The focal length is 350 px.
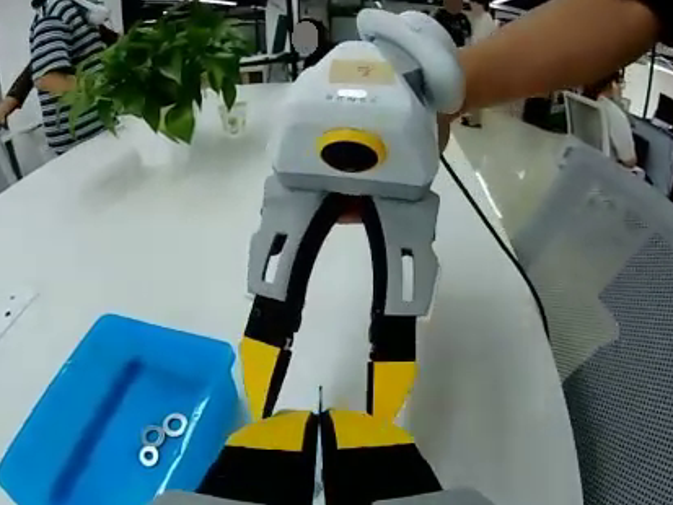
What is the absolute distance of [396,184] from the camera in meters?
0.154

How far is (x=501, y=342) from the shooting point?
10.91 inches

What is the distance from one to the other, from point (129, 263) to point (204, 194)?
0.187 metres

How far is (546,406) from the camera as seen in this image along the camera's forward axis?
0.715ft

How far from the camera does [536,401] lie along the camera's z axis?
0.223m

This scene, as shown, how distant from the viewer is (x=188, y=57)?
1.572 feet

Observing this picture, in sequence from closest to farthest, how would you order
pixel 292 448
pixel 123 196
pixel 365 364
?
pixel 292 448 → pixel 365 364 → pixel 123 196

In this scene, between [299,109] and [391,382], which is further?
[391,382]

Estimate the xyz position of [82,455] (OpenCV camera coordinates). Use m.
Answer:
(-0.183, 0.149, 0.167)

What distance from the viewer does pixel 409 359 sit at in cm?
15.7

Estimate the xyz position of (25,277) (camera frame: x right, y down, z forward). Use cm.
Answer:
(-42.8, 3.4, 33.0)

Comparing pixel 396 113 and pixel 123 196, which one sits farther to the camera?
pixel 123 196

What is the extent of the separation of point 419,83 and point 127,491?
0.288 meters

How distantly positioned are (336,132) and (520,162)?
362.4 cm

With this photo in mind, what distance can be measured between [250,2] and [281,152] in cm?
556.0

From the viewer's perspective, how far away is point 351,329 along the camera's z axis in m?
0.294

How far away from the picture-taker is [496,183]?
8.501ft

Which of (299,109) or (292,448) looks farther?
(299,109)

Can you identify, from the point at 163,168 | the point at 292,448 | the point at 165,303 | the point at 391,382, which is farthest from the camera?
the point at 163,168

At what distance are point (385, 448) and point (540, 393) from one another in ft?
0.741

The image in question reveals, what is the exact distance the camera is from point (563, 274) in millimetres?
335

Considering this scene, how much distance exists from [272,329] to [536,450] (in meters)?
0.209

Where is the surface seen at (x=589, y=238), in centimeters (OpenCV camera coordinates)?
(28.4, -1.6, 31.0)
